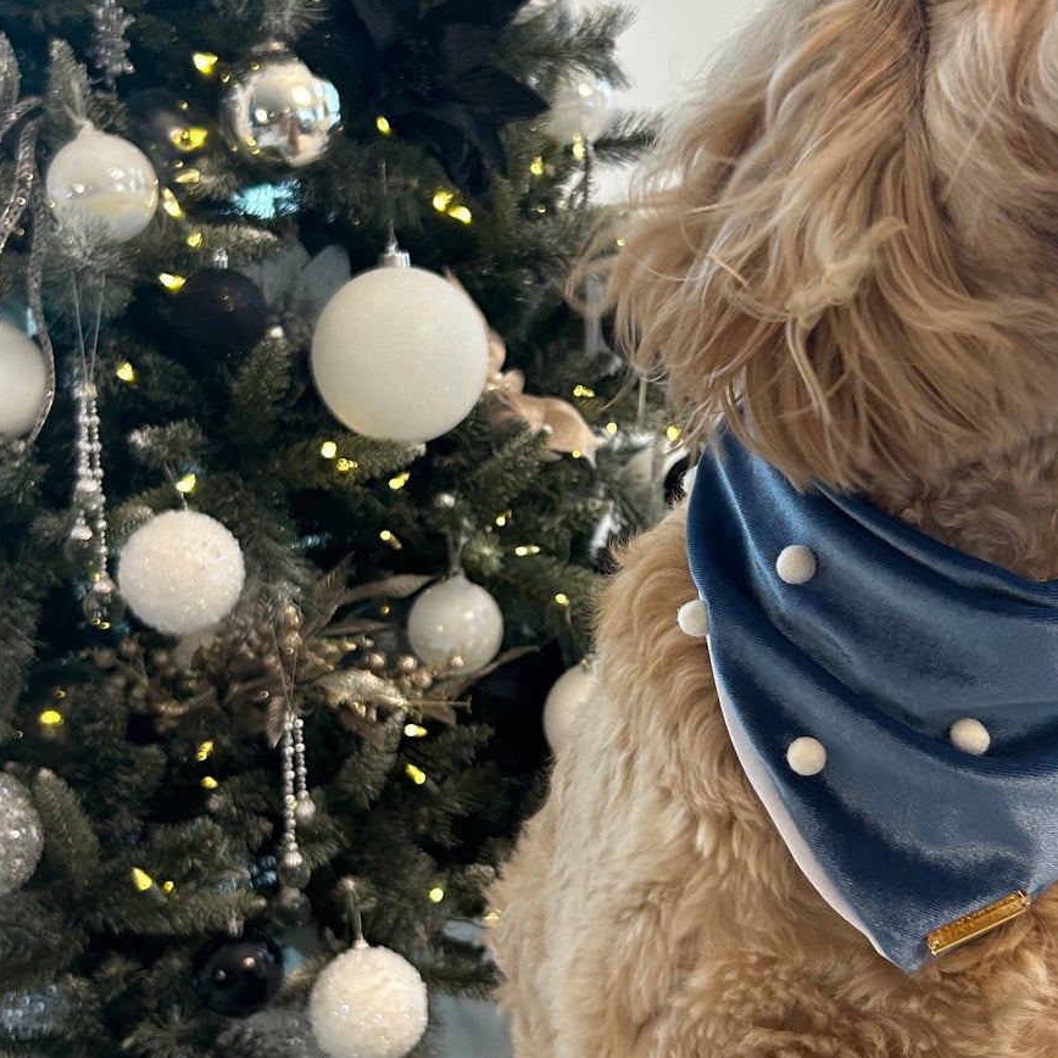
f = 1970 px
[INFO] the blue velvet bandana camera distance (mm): 725
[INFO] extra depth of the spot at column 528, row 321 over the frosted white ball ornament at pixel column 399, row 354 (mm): 241
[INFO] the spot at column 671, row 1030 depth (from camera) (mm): 712
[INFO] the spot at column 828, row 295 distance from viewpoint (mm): 633
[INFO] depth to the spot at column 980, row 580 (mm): 709
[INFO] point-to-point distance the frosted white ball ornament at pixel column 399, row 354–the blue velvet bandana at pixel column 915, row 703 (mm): 413
